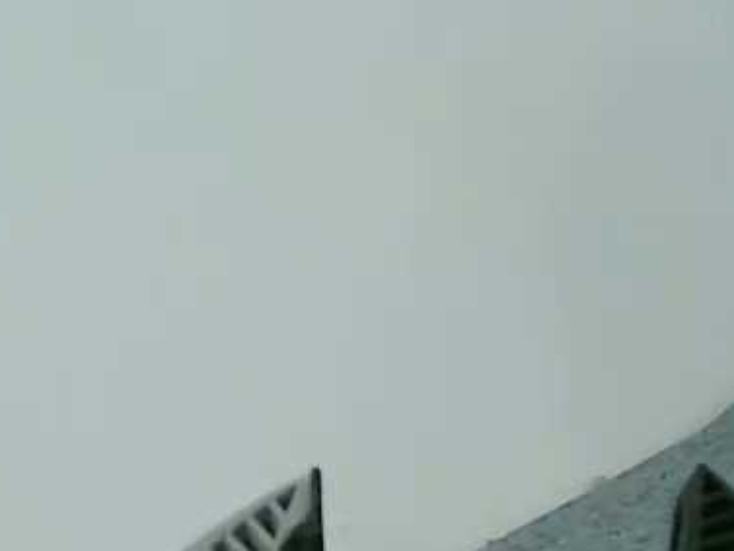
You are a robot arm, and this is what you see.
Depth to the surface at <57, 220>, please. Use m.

0.431 m

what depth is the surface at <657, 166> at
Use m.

0.496 m

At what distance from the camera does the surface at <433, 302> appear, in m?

0.474 m

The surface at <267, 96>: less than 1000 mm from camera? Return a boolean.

True

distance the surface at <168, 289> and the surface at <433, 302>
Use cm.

13.8 cm

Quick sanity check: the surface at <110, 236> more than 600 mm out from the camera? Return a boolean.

False

